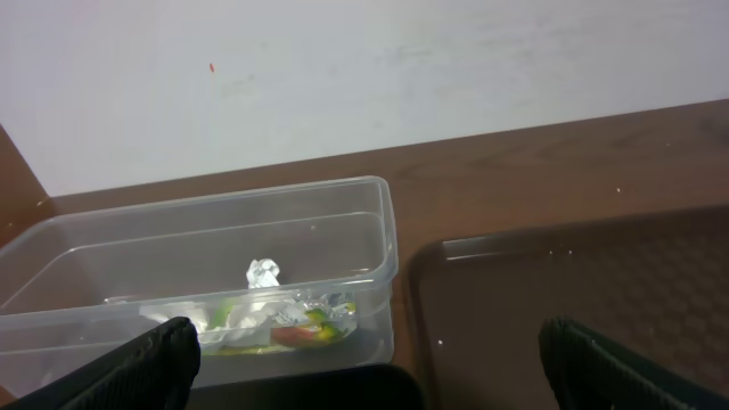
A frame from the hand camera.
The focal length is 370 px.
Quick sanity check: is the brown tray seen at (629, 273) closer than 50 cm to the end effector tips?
yep

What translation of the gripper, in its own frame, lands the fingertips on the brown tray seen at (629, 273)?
22.4 cm to the right, then 11.7 cm down, then 18.5 cm forward

